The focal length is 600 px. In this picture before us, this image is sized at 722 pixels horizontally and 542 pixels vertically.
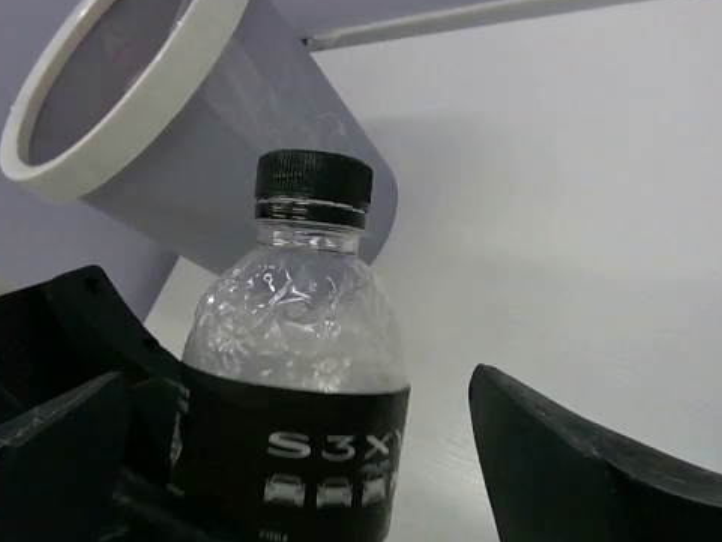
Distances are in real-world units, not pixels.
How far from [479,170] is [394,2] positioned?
290 millimetres

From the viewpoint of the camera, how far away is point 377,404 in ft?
0.495

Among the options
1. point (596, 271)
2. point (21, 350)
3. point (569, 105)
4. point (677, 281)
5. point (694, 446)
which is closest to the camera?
point (21, 350)

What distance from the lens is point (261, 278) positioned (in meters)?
0.155

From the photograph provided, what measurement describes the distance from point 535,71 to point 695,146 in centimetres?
17.5

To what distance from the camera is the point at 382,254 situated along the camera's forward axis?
560 mm

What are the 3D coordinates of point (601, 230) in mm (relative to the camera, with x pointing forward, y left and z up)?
(450, -176, 29)

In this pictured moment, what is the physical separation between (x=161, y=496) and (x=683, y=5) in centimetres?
55.3

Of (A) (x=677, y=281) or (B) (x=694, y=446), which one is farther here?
(A) (x=677, y=281)

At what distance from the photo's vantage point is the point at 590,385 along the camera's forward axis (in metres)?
0.397

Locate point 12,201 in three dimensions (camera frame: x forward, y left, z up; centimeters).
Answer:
(63.0, 38.4, 7.7)

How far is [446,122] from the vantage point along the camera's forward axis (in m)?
0.600

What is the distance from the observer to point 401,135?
62.6 centimetres

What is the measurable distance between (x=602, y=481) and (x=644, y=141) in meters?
0.445

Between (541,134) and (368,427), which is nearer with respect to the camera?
(368,427)

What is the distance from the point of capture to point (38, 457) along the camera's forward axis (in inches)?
3.79

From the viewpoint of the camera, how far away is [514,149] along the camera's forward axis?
1.758 ft

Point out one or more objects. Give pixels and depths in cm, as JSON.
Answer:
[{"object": "bin", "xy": [287, 108], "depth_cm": 44.8}]
